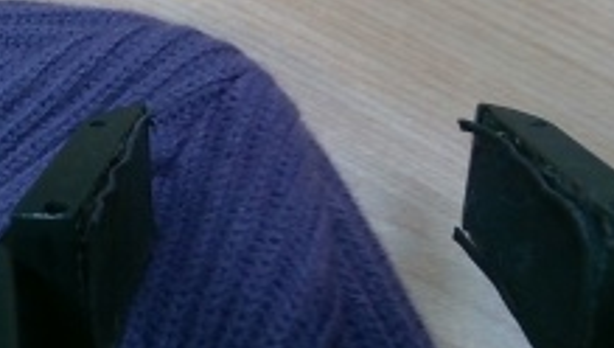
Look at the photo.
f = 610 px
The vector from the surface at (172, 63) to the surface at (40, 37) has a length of 3.1 cm.
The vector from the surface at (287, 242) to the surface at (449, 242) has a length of 4.5 cm.
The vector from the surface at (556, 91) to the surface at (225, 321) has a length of 9.1 cm.
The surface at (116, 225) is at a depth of 7.9 cm.
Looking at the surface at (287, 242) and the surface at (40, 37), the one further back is the surface at (40, 37).
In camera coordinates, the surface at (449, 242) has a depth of 13.2 cm.
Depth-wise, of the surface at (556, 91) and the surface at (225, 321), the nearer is the surface at (225, 321).
